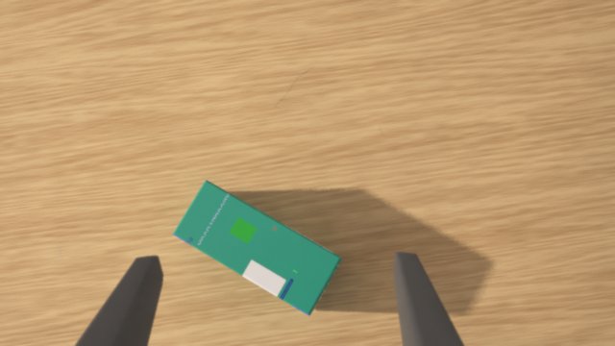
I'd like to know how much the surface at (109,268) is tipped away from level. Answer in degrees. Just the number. 0
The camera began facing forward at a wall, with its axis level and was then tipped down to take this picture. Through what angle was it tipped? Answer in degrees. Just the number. 79
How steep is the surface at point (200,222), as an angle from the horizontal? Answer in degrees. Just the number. 0
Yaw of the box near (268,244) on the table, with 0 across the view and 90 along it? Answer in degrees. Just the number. 30
